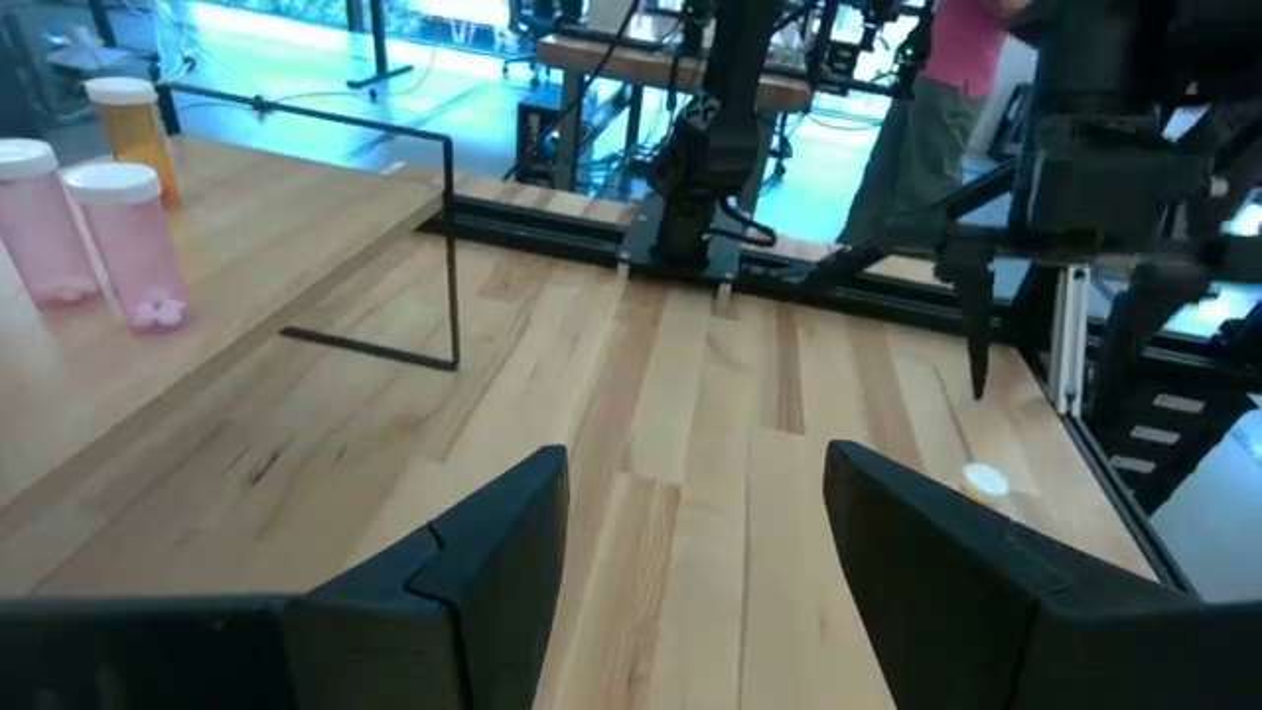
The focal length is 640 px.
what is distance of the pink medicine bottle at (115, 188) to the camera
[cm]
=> 22.3 cm
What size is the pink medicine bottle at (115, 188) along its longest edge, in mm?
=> 65 mm
